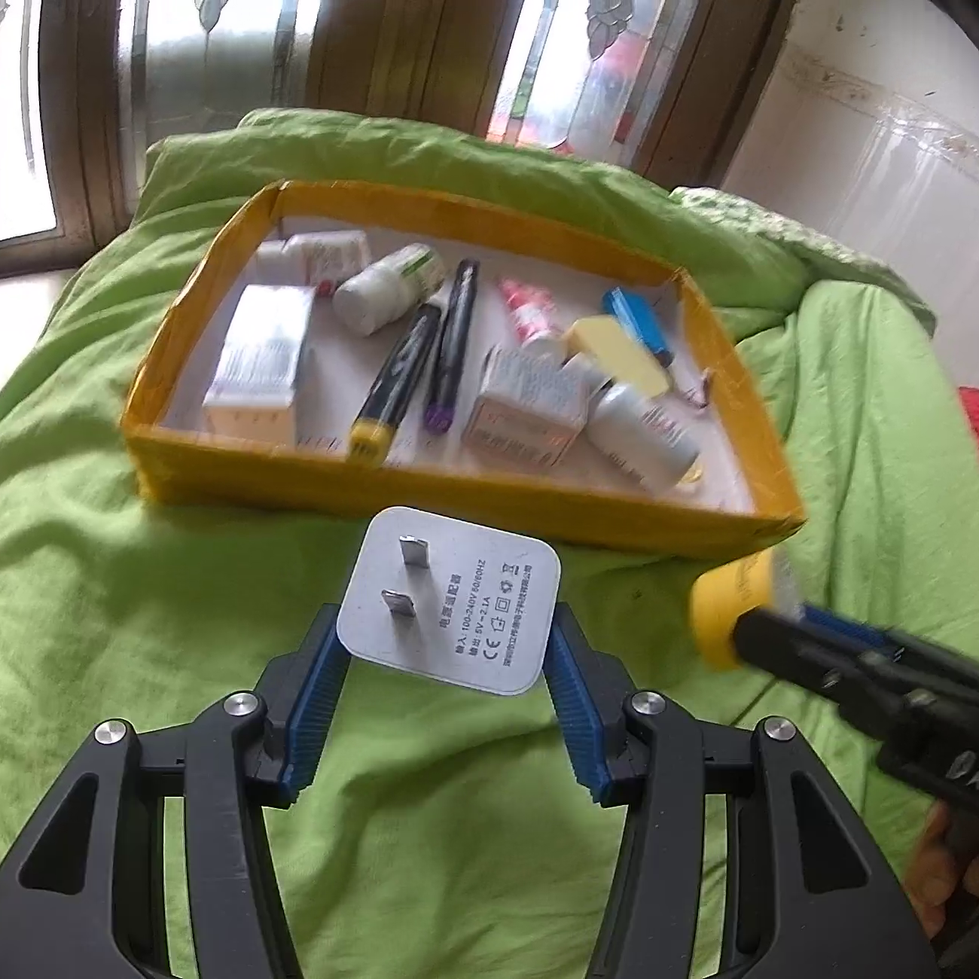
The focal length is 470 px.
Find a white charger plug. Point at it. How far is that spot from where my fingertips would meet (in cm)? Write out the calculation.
Where the fingertips would meet: pixel (443, 616), depth ≈ 13.1 cm
White charger plug: pixel (452, 603), depth ≈ 10.6 cm
Forward = object depth - fingertip depth = 10.6 - 13.1 = -2.5 cm
Right of the fingertips ≈ 0.2 cm
Down from the fingertips ≈ -1.0 cm
Straight-line distance = √(forward² + right² + down²) = √((-2.5)² + 0.2² + (-1.0)²) = 2.7 cm
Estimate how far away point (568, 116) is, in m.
0.75
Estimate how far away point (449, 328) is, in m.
0.23
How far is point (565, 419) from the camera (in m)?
0.18
